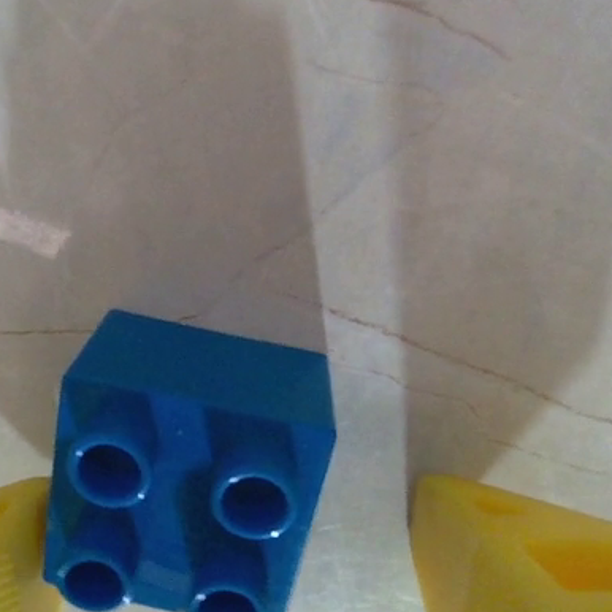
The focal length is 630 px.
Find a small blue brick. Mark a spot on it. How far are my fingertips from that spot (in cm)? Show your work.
Where the fingertips would meet: pixel (238, 508), depth ≈ 9.3 cm
Small blue brick: pixel (195, 433), depth ≈ 6.7 cm
Forward = object depth - fingertip depth = 6.7 - 9.3 = -2.6 cm
Right of the fingertips ≈ -0.5 cm
Down from the fingertips ≈ -1.8 cm
Total distance = √(forward² + right² + down²) = √((-2.6)² + (-0.5)² + (-1.8)²) = 3.2 cm
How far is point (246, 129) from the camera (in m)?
0.077
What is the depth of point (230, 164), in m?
0.079
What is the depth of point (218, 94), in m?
0.076
